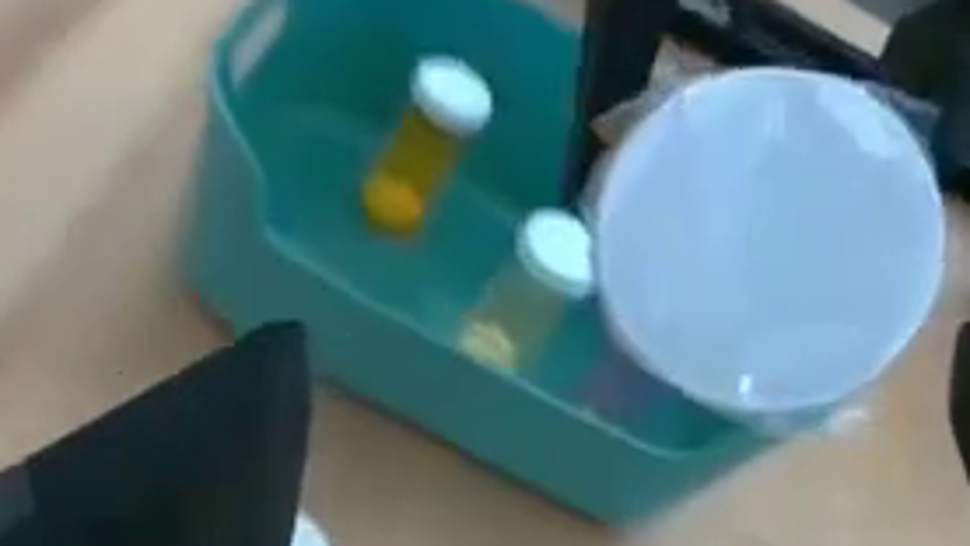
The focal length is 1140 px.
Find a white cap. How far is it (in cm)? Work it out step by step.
Location: (449, 89)
Edges: (420, 63), (482, 124)
Span in the image = sqrt((482 - 420)^2 + (124 - 63)^2) = 87 px
Actual span ≈ 2.9 cm
Distance = focal length * actual span / span in the image = 1140 * 2.9 / 87 = 38.0 cm
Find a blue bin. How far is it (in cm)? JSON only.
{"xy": [369, 5], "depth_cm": 40.2}
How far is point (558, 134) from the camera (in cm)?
42.4
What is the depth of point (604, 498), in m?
0.34
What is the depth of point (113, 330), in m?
0.32
